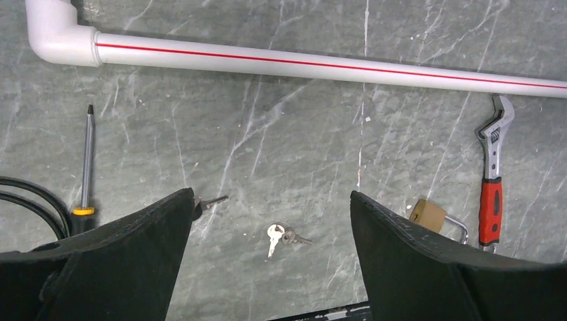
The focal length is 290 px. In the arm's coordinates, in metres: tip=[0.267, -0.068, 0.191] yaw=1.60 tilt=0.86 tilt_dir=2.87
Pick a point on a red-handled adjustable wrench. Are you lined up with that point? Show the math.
Red-handled adjustable wrench: at (491, 132)
Spot straight below the gripper: (224, 164)
Gap right in the picture ≈ 0.380 m
Gap up in the picture ≈ 0.043 m
Picture right, in the arm's axes = (cos(yaw), sin(yaw)) = (cos(1.60), sin(1.60)) = (-0.029, 1.000)
Picture up, in the arm's axes = (-sin(yaw), cos(yaw)) = (-1.000, -0.029)
Move = gap right × picture right + gap up × picture up = 0.380 × (-0.029, 1.000) + 0.043 × (-1.000, -0.029) = (-0.054, 0.379) m
Goal = tip + move = (0.267, -0.068) + (-0.054, 0.379) = (0.213, 0.311) m
Length of the move = √((-0.054)² + 0.379²) = 0.383 m
Lined up (within 0.02 m)? 0.383 ≥ 0.02, so no
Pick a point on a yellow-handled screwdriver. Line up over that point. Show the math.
Yellow-handled screwdriver: at (83, 220)
Spot straight below the gripper: (224, 164)
Gap right in the picture ≈ -0.132 m
Gap up in the picture ≈ -0.048 m
Picture right, in the arm's axes = (cos(yaw), sin(yaw)) = (cos(1.60), sin(1.60)) = (-0.029, 1.000)
Picture up, in the arm's axes = (-sin(yaw), cos(yaw)) = (-1.000, -0.029)
Move = gap right × picture right + gap up × picture up = -0.132 × (-0.029, 1.000) + (-0.048) × (-1.000, -0.029) = (0.052, -0.131) m
Goal = tip + move = (0.267, -0.068) + (0.052, -0.131) = (0.319, -0.199) m
Length of the move = √(0.052² + (-0.131)²) = 0.141 m
Lined up before moving (within 0.02 m)? 0.141 ≥ 0.02, so no
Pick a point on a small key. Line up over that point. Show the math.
Small key: at (276, 231)
Spot straight below the gripper: (224, 164)
Gap right in the picture ≈ 0.061 m
Gap up in the picture ≈ -0.080 m
Picture right, in the arm's axes = (cos(yaw), sin(yaw)) = (cos(1.60), sin(1.60)) = (-0.029, 1.000)
Picture up, in the arm's axes = (-sin(yaw), cos(yaw)) = (-1.000, -0.029)
Move = gap right × picture right + gap up × picture up = 0.061 × (-0.029, 1.000) + (-0.080) × (-1.000, -0.029) = (0.078, 0.063) m
Goal = tip + move = (0.267, -0.068) + (0.078, 0.063) = (0.345, -0.005) m
Length of the move = √(0.078² + 0.063²) = 0.100 m
Lined up before moving (within 0.02 m)? 0.100 ≥ 0.02, so no
